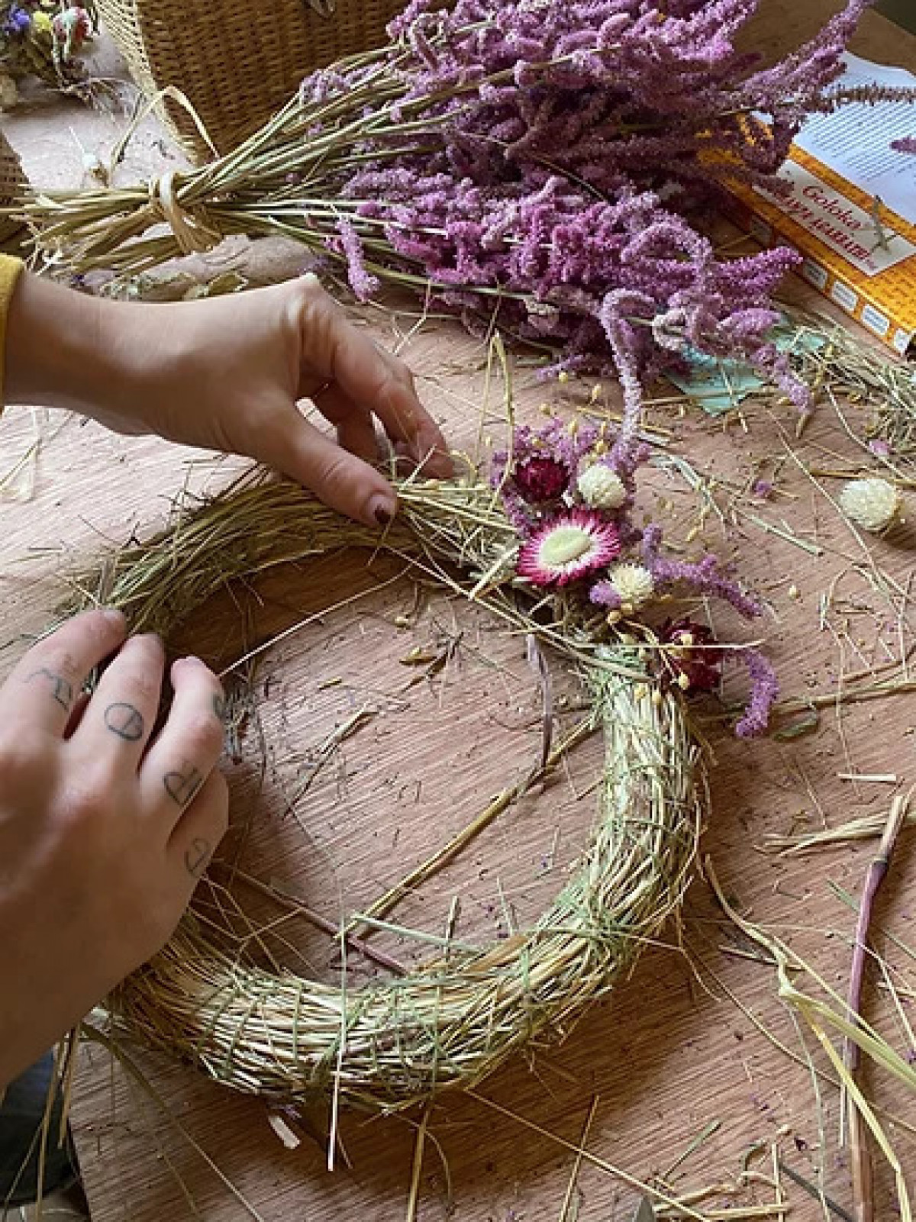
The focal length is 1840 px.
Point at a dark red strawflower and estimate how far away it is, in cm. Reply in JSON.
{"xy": [691, 655], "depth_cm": 74.6}
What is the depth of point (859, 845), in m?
0.730
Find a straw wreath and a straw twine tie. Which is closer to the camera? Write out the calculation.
Straw wreath: at (633, 784), depth ≈ 71.4 cm
Straw twine tie: at (181, 217), depth ≈ 89.7 cm
Comparison: 71.4 < 89.7
Closer to the camera: straw wreath
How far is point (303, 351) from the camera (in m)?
0.796
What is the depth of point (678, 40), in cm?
83.7
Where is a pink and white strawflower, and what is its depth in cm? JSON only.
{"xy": [568, 549], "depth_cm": 76.0}
